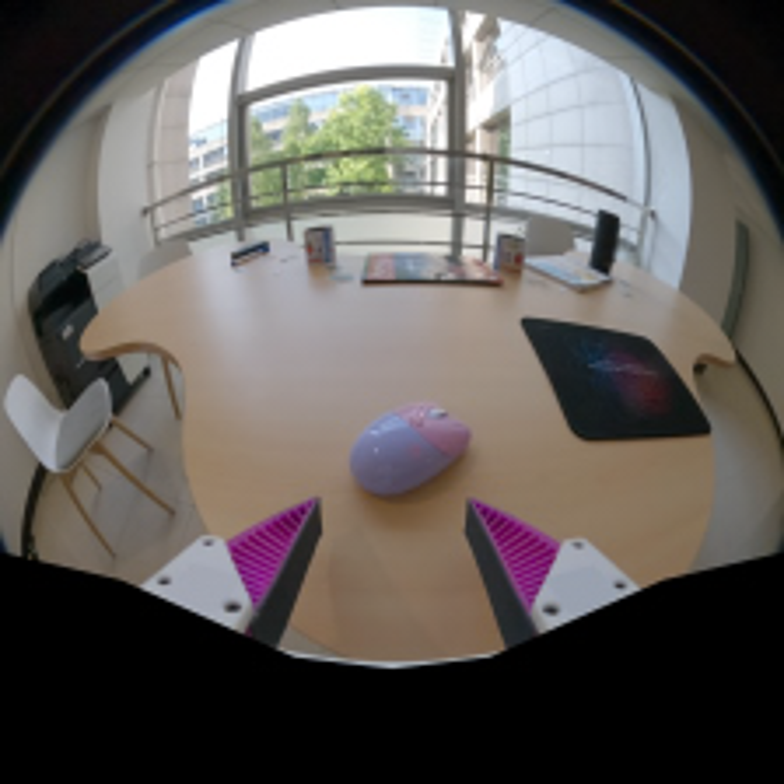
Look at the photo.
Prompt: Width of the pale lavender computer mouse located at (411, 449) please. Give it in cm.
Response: approximately 6 cm

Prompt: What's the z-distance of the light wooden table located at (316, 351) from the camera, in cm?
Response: approximately 37 cm

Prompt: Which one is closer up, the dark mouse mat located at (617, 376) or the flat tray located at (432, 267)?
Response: the dark mouse mat

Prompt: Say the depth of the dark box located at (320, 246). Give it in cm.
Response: approximately 63 cm

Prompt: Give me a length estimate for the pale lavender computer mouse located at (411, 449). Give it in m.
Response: approximately 0.09 m

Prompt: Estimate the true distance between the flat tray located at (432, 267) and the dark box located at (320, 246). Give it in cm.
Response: approximately 26 cm

